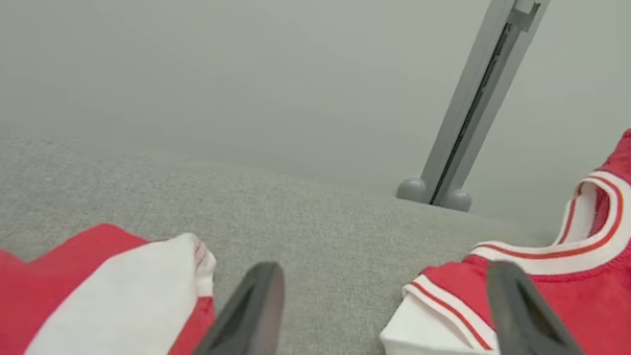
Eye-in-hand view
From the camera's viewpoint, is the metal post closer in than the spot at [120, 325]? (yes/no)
No
